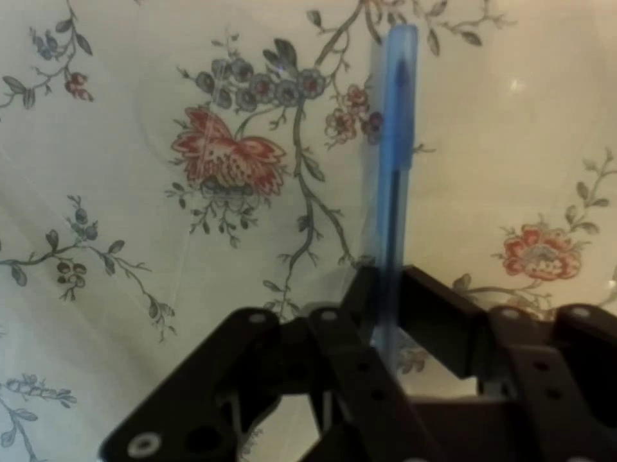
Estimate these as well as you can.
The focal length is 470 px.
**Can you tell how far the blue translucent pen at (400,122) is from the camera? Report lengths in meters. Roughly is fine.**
Approximately 0.15 m.

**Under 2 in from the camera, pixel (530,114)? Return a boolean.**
false

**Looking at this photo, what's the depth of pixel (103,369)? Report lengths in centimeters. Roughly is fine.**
I'd estimate 18 cm.

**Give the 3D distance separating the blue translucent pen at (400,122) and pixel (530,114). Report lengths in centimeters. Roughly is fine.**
Straight line: 4 cm.

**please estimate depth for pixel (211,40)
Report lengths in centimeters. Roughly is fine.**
Depth: 15 cm.

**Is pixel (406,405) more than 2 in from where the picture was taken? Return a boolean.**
true

